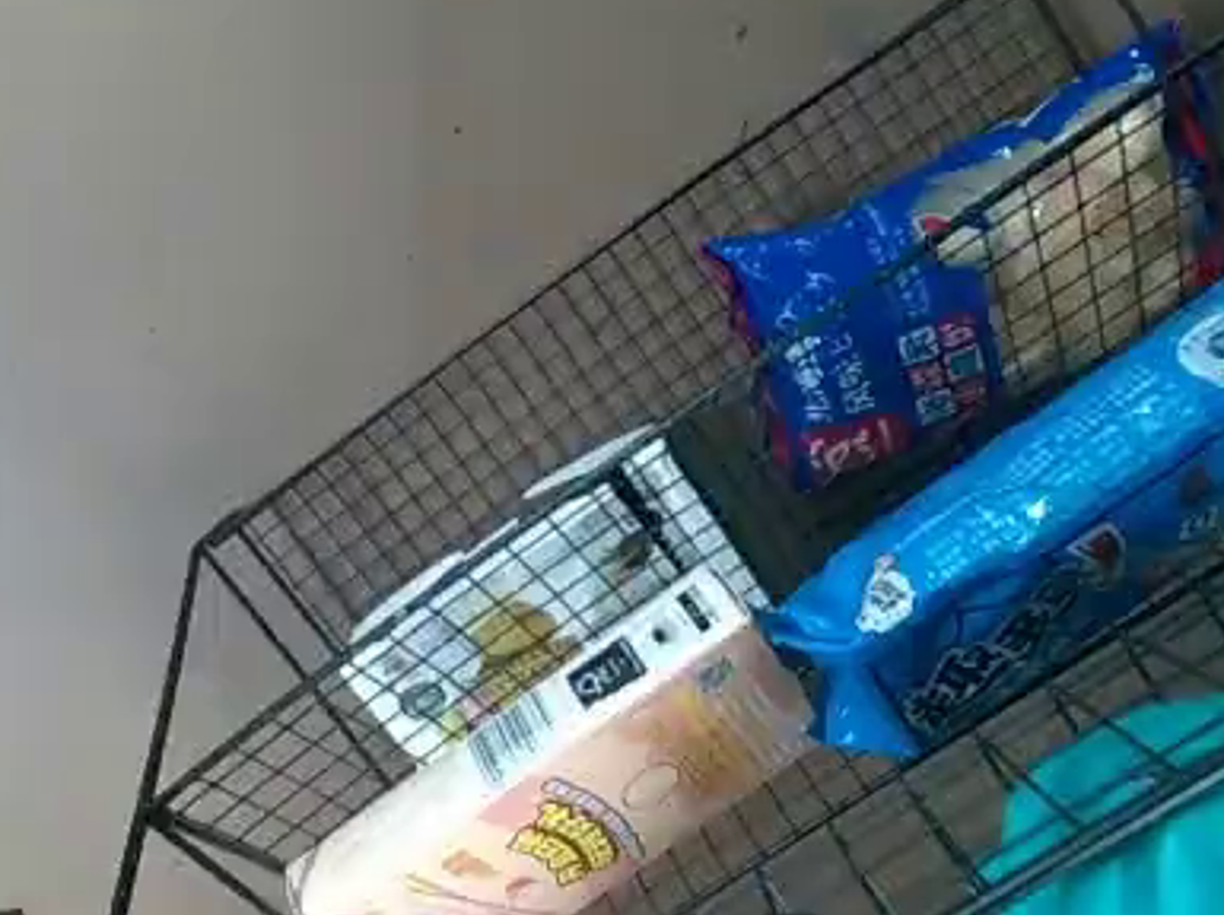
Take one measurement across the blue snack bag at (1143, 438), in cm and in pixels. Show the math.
Real span ≈ 6.0 cm
Edges: (1096, 371), (1220, 548)
Span in the image = √((1220 - 1096)² + (548 - 371)²) = 216 px
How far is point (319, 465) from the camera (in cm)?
53.2
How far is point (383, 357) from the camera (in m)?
0.53
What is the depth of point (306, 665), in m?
0.55
